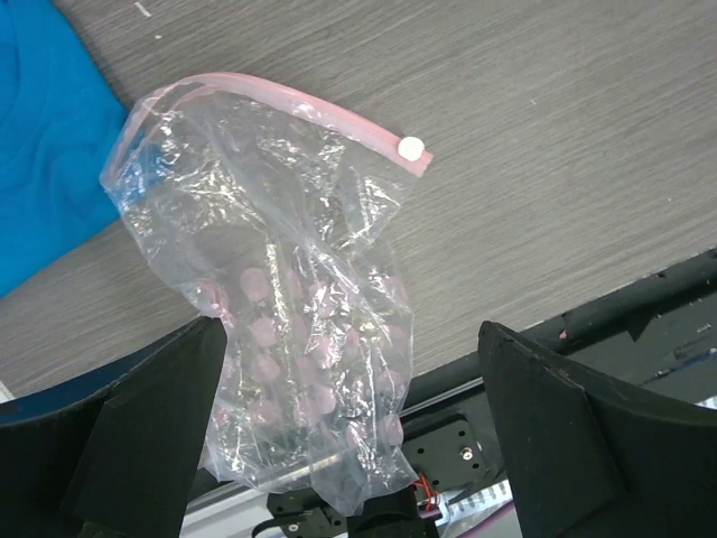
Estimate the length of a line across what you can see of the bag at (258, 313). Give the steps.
True span ≈ 30.2 cm
Opposite edges: (250, 485), (270, 82)
Span in pixels = sqrt((270 - 250)^2 + (485 - 82)^2) = 403 px
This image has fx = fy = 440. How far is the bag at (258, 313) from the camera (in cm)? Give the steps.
Distance = focal length * true span / span in pixels = 440 * 30.2 / 403 = 33.0 cm
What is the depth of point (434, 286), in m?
0.359
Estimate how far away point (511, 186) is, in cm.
34.0
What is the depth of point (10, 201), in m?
0.292
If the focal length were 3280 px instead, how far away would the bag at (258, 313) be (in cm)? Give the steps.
Distance = focal length * true span / span in pixels = 3280 * 30.2 / 403 = 245.8 cm
